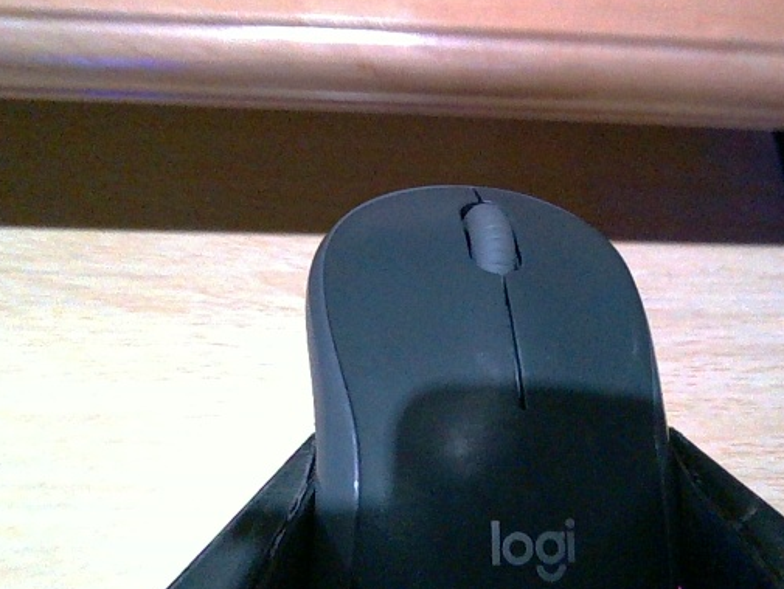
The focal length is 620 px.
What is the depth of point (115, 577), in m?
0.153
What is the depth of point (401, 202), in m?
0.105
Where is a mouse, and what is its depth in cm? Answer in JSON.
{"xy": [494, 530], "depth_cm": 7.7}
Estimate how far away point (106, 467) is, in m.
0.164
